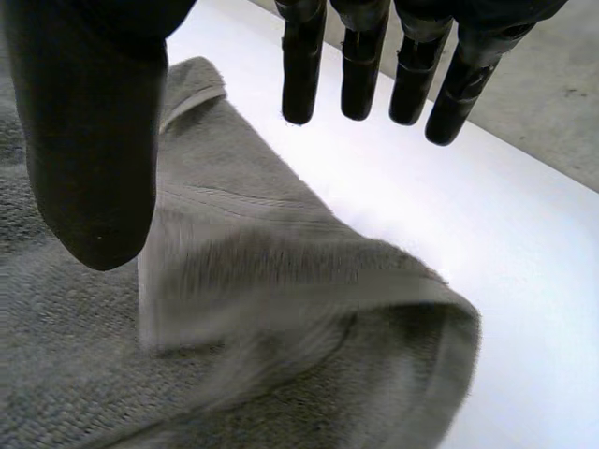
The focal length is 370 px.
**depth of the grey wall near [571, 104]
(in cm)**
56.3

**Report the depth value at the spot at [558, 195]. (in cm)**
54.3

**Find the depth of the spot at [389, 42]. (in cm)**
67.1

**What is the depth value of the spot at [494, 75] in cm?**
60.2

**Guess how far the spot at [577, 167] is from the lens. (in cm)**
59.1

